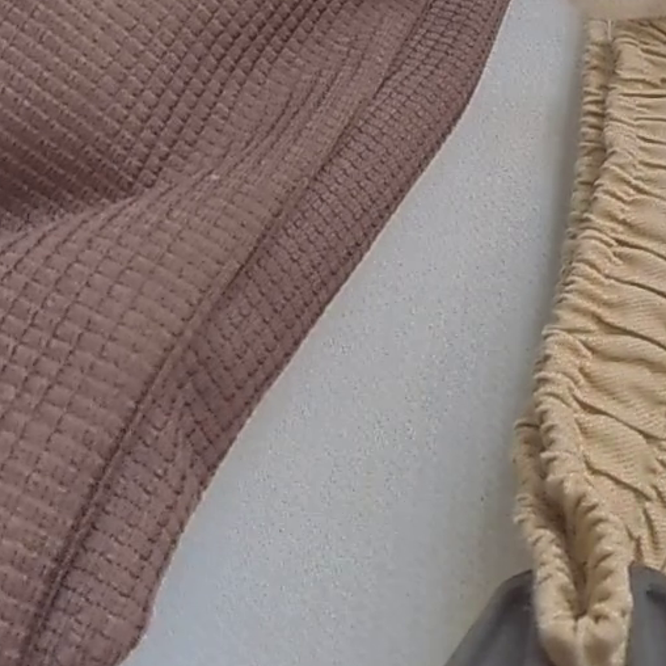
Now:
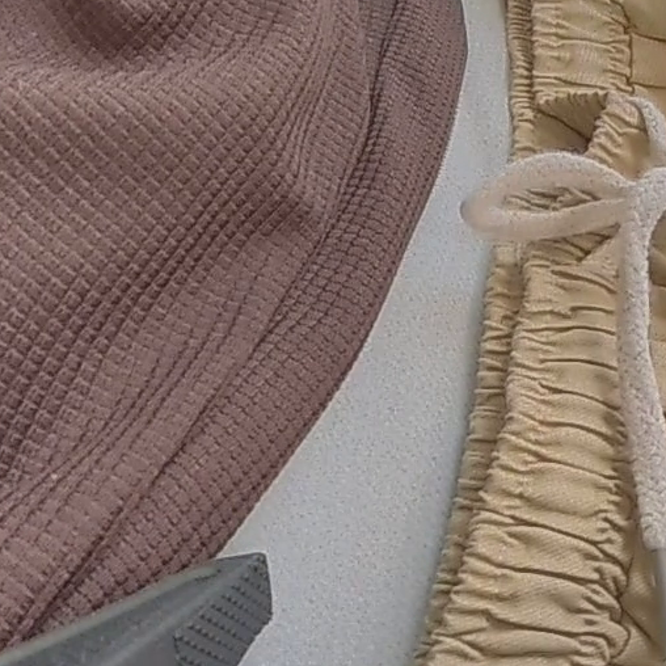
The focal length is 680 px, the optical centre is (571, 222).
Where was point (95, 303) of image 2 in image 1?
[236, 33]
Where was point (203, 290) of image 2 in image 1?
[330, 35]
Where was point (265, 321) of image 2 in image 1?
[385, 68]
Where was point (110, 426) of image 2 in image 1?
[256, 137]
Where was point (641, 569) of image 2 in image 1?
out of view
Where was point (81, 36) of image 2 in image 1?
out of view
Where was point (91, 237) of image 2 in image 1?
out of view
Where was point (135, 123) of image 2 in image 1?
out of view
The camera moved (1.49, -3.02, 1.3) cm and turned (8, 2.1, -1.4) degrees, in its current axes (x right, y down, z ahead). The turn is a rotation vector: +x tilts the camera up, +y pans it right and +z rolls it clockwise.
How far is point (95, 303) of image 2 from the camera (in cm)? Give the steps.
Same point in image 1: (236, 33)
Lens distortion: too large to triangulate
Estimated depth ≈ 9.1 cm
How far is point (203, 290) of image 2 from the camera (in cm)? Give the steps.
Same point in image 1: (330, 35)
Lens distortion: too large to triangulate
Estimated depth ≈ 10.7 cm
